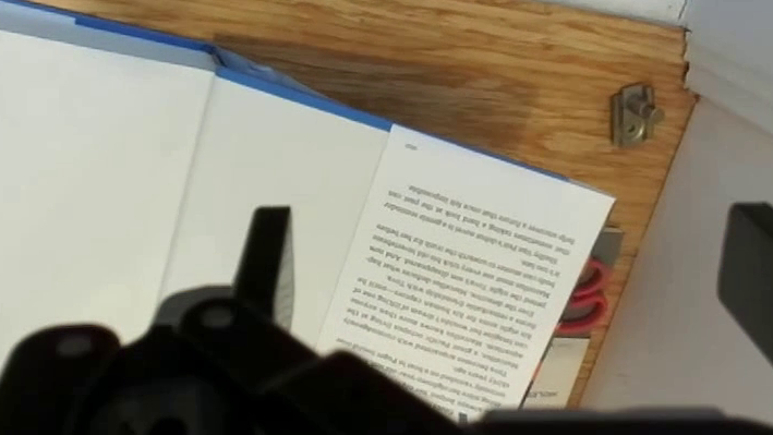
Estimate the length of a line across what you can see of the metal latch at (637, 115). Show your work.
True span: about 3.4 cm
Endpoints: (637, 84), (637, 143)
Span in pixels = 143 - 84 = 59 px
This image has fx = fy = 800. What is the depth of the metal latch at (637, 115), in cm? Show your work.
Depth = focal length * true span / span in pixels = 800 * 3.4 / 59 = 46.1 cm
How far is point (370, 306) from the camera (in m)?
0.348
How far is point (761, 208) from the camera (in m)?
0.148
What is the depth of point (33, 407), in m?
0.095
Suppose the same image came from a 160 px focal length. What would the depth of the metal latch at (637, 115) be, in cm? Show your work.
Depth = focal length * true span / span in pixels = 160 * 3.4 / 59 = 9.2 cm
